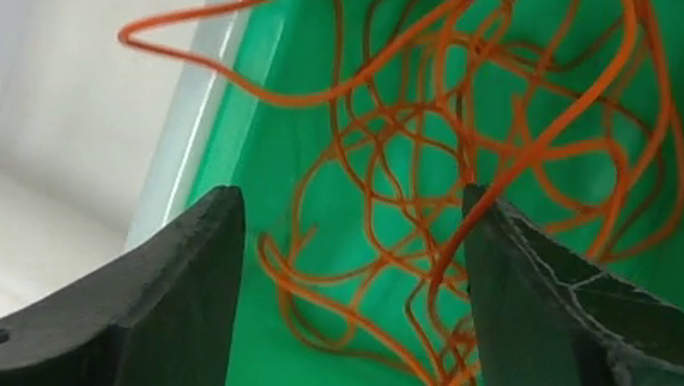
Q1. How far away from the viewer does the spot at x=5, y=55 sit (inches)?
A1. 10.3 in

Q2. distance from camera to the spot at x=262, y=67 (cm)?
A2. 16.0 cm

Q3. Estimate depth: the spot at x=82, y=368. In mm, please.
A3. 65 mm

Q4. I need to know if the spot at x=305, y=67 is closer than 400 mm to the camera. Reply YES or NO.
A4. YES

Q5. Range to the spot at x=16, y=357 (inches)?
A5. 2.6 in

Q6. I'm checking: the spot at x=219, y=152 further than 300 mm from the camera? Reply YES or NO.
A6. NO

